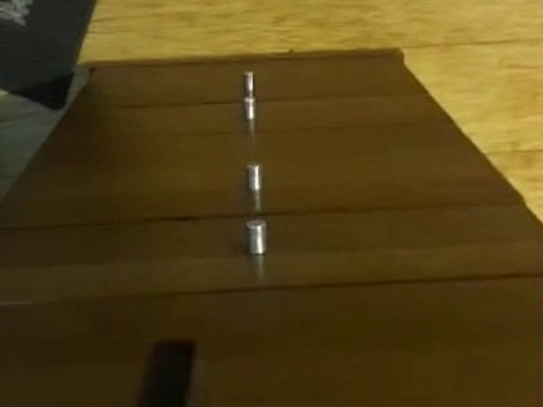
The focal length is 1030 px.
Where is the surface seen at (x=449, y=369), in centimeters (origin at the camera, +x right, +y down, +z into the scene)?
(7.7, 7.2, 44.2)

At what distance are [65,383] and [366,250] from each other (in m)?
0.209

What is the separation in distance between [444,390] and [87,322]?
18.3cm

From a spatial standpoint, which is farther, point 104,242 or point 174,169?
point 174,169

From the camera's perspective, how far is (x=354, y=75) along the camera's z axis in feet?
3.516

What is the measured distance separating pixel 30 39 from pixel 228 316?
77.6 cm

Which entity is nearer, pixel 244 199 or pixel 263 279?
pixel 263 279

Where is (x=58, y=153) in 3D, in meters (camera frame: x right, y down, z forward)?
(-0.170, -0.039, 0.826)

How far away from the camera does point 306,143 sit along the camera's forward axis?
0.819m

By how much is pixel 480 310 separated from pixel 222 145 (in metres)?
0.366

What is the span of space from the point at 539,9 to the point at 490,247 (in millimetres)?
712

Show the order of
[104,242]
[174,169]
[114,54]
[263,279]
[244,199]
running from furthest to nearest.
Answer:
1. [114,54]
2. [174,169]
3. [244,199]
4. [104,242]
5. [263,279]

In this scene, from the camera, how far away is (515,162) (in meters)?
1.278

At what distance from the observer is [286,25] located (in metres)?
1.214

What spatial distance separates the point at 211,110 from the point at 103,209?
0.287 meters

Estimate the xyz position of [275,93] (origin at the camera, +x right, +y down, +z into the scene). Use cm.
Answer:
(0.4, -10.7, 101.1)

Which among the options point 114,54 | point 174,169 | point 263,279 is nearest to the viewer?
point 263,279

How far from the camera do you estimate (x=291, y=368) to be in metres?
0.449

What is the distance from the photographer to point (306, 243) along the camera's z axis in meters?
0.601

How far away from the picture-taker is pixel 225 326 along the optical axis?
495mm

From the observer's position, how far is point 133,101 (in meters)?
1.001

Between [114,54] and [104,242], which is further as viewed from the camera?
[114,54]

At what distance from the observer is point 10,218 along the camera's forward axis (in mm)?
671
